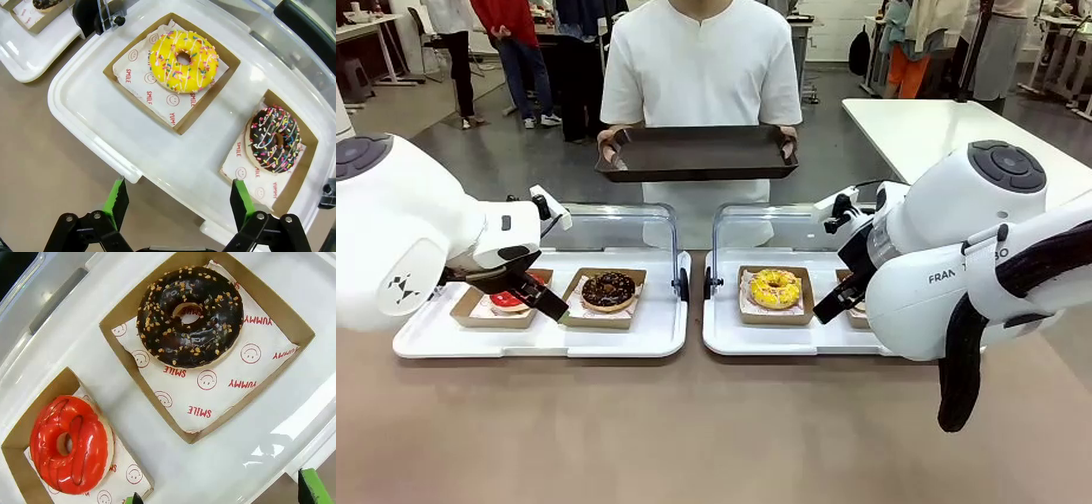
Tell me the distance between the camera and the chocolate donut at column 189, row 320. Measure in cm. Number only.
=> 22.4
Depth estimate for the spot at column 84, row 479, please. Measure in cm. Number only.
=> 21.8
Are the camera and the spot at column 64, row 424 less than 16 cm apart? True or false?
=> False.
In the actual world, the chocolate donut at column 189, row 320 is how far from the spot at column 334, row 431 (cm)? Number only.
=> 13.9
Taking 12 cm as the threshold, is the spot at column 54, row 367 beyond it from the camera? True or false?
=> True.
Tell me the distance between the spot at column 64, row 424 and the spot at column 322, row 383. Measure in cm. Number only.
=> 21.3
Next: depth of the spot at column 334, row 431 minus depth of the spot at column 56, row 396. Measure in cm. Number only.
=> -7.5
